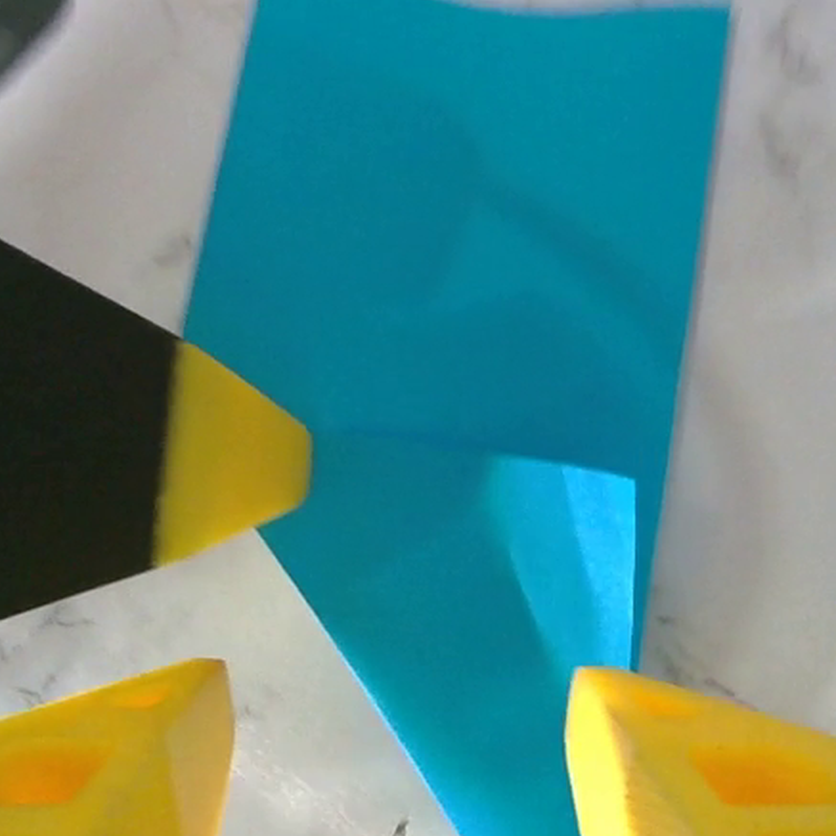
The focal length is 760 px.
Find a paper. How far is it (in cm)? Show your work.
Pixel: (456, 312)
Endpoints: (378, 709), (484, 7)
Apparent size = √((484 - 378)² + (709 - 7)²) = 710 px
Physical size ≈ 16.0 cm
Distance from the camera = focal length · physical size / apparent size = 760 · 16.0 / 710 = 17.1 cm
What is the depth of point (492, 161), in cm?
16.9
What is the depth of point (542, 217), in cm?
16.2
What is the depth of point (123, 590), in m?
0.191
